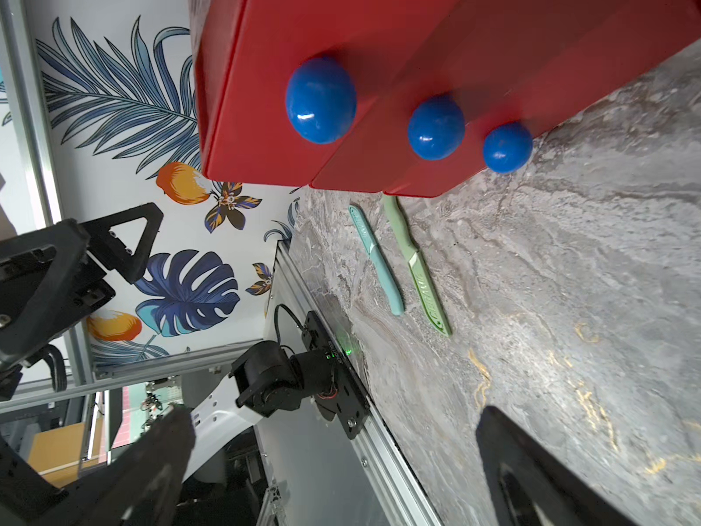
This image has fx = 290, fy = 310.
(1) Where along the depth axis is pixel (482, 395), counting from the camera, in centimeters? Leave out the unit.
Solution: 27.6
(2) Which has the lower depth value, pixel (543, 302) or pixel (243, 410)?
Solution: pixel (543, 302)
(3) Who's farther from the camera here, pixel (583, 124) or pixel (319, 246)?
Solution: pixel (319, 246)
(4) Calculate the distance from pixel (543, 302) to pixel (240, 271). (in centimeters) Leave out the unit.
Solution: 58.1
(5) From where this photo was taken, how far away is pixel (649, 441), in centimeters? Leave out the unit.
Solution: 18.9
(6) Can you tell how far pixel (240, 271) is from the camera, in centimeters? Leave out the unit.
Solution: 65.5
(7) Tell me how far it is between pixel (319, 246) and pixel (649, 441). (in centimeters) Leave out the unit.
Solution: 42.5
